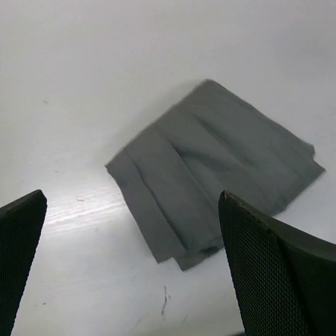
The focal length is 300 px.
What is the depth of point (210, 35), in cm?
50.9
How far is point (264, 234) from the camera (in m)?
0.092
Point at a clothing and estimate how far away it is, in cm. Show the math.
Pixel: (218, 165)
Endpoints: (140, 229), (273, 121)
Apparent span = √((273 − 140)² + (229 − 121)²) = 171 px
True span ≈ 26.1 cm
Distance = focal length × true span ÷ apparent span = 300 × 26.1 ÷ 171 = 45.8 cm
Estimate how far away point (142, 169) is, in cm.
43.3
